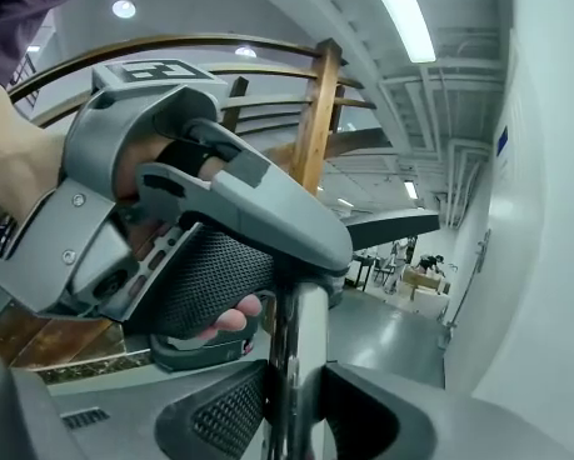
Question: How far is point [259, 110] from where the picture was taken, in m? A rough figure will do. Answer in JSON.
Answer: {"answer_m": 2.59}

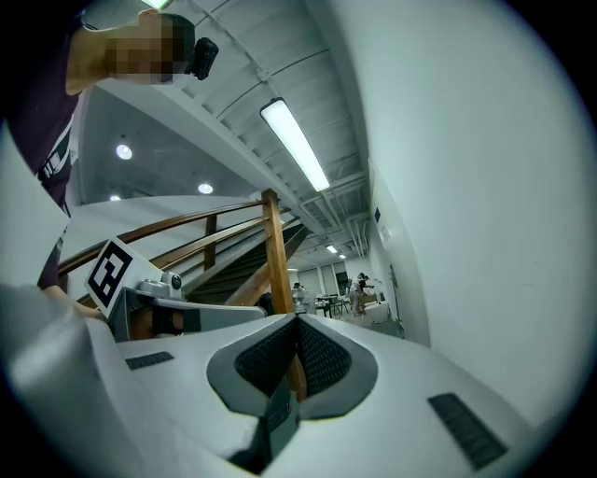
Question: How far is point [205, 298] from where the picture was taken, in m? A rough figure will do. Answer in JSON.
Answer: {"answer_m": 1.47}

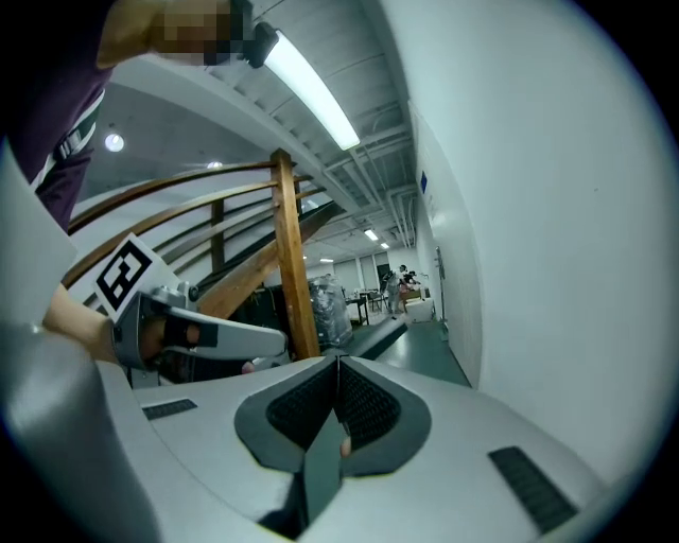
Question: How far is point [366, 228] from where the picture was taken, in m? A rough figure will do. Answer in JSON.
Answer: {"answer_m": 3.94}

